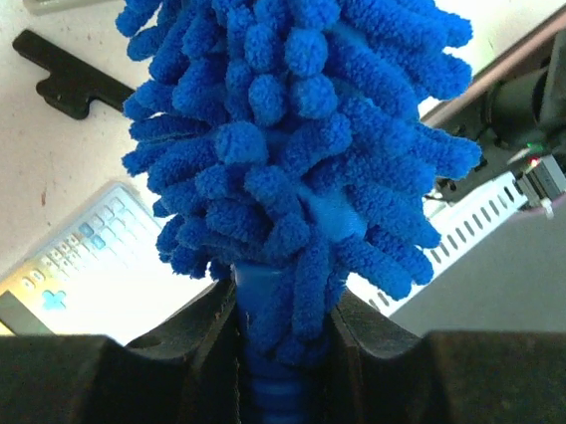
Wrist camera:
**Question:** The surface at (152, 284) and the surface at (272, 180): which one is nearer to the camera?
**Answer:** surface at (272, 180)

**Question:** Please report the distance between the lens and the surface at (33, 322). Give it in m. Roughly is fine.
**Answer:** 0.31

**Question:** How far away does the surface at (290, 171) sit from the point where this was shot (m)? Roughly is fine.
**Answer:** 0.09

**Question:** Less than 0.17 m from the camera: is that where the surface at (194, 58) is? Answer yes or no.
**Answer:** Yes.

